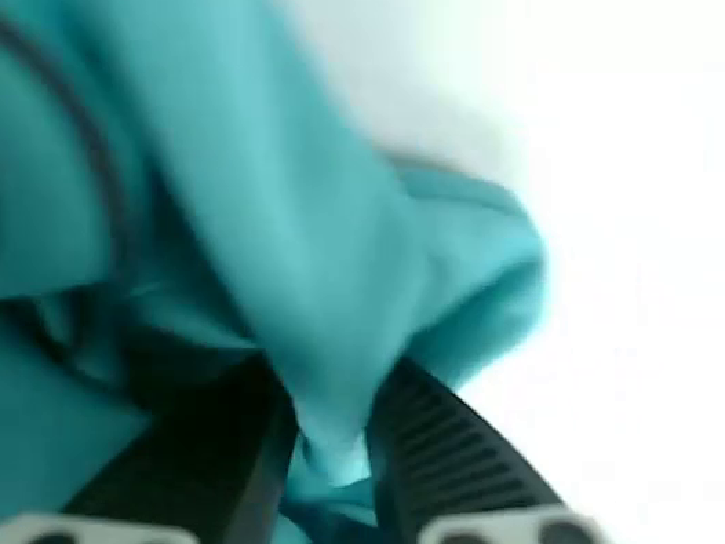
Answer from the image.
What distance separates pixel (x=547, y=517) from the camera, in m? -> 0.079 metres
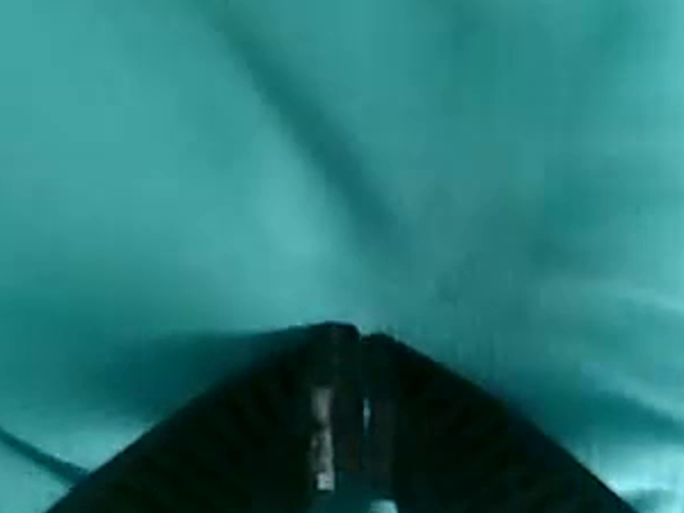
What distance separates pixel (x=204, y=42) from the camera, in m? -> 0.116 metres
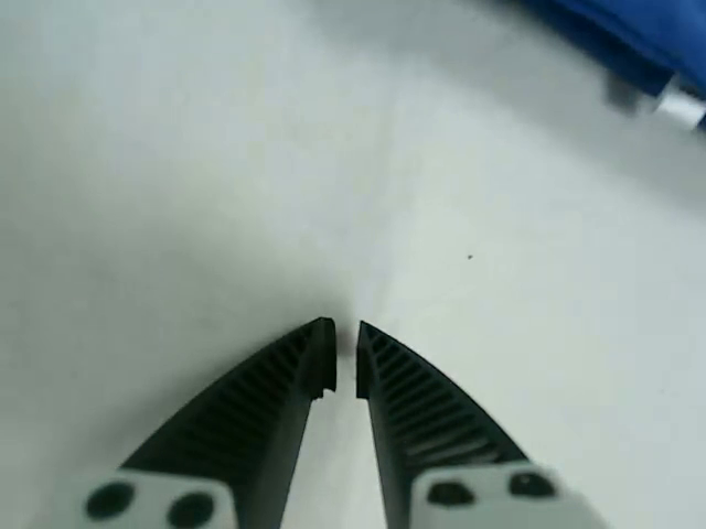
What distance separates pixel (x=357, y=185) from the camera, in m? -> 0.123 metres
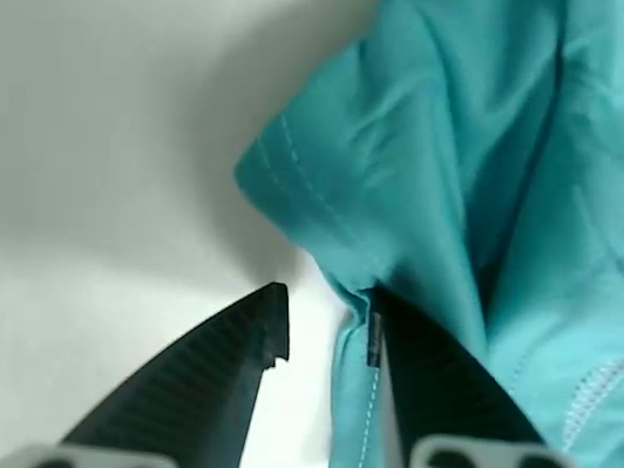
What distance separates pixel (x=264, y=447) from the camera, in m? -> 0.142 metres
